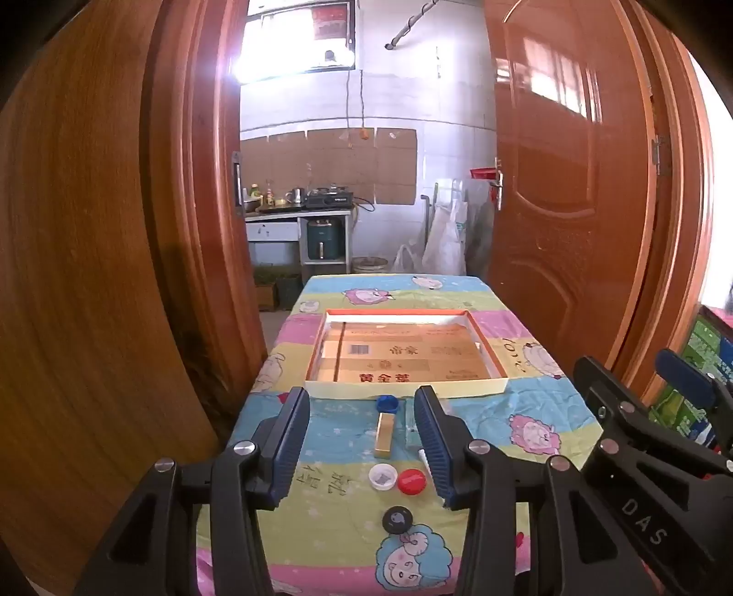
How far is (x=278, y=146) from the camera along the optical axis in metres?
1.95

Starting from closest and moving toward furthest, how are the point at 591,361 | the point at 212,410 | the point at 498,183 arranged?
the point at 591,361, the point at 212,410, the point at 498,183

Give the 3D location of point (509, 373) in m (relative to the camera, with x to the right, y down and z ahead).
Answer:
(0.249, 0.090, 0.432)

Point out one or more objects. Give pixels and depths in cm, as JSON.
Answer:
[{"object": "cartoon-print tablecloth", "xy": [512, 412], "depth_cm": 35.1}, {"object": "blue cap", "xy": [386, 404], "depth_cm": 37.6}, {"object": "gold block", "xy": [383, 435], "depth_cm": 31.8}, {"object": "white cap", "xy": [382, 477], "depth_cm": 27.1}, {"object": "black cap", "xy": [397, 521], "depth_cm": 22.2}, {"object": "red cap", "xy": [411, 482], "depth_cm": 26.2}]

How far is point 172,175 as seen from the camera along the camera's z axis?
0.748 ft

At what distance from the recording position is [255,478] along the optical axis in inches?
2.73

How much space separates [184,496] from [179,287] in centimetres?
30.1

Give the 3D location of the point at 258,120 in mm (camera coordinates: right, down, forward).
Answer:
(-904, -1713, 1835)

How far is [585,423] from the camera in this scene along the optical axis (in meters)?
0.31

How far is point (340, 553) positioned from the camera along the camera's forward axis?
0.20m

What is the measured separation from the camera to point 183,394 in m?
0.26

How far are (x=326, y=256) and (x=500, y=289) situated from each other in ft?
4.09

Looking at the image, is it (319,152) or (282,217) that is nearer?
(282,217)

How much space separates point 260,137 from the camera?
1911 mm

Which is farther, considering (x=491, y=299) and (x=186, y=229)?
(x=491, y=299)

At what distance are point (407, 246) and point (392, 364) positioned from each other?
1.23m

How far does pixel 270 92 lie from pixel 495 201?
207.3cm

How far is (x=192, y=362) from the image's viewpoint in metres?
0.31
